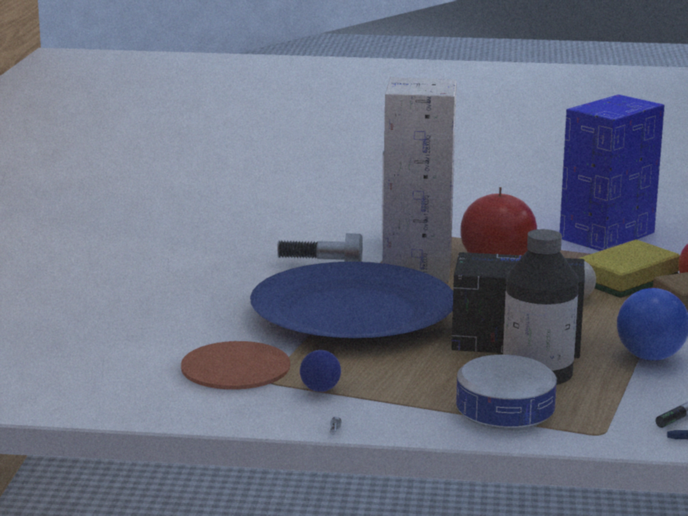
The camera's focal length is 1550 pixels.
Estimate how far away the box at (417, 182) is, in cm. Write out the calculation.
Physical size ≈ 19.8 cm
Opposite edges: (415, 269), (421, 78)
Size in pixels = √((421 − 415)² + (269 − 78)²) = 191 px
Depth = focal length × physical size / size in pixels = 1550 × 19.8 / 191 = 160.7 cm
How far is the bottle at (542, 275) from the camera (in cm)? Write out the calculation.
Physical size ≈ 11.7 cm
Opposite edges: (537, 361), (545, 229)
Size in pixels = √((545 − 537)² + (361 − 229)²) = 132 px
Depth = focal length × physical size / size in pixels = 1550 × 11.7 / 132 = 137.4 cm
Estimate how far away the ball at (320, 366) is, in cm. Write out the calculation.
Physical size ≈ 3.6 cm
Opposite edges: (320, 350), (320, 391)
Size in pixels = 391 − 350 = 41 px
Depth = focal length × physical size / size in pixels = 1550 × 3.6 / 41 = 136.1 cm
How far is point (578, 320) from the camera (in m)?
1.430
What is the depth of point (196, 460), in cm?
130.2
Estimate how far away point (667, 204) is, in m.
1.881
